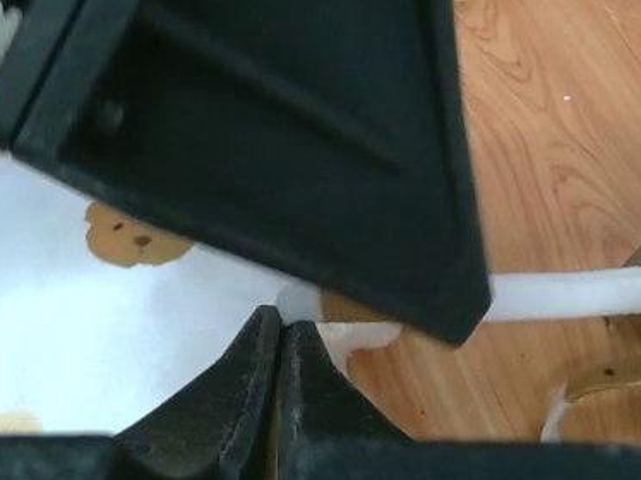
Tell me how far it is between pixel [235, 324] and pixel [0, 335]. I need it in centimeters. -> 6.8 cm
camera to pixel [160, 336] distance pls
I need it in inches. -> 7.4 in
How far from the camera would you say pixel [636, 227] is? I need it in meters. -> 0.279 m
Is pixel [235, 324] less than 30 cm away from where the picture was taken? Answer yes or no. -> Yes
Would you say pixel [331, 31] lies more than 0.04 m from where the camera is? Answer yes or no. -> Yes
